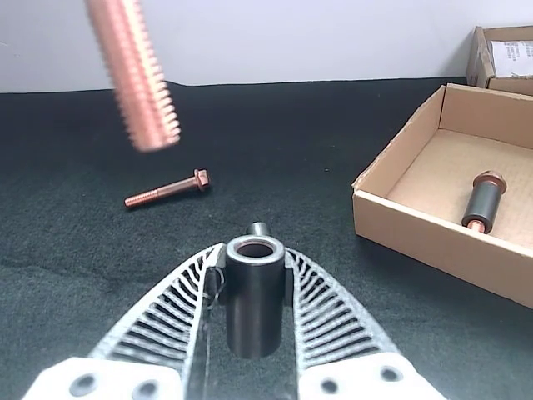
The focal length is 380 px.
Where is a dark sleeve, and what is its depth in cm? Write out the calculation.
Position in the image: (256, 292)
Edges: (224, 288), (284, 292)
Size in pixels = sqrt((284 - 224)^2 + (292 - 288)^2) = 60 px
Actual size ≈ 2.0 cm
Distance = focal length * actual size / size in pixels = 380 * 2.0 / 60 = 12.7 cm
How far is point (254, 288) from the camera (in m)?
0.120
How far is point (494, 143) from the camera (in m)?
0.309
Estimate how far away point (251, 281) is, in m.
0.120
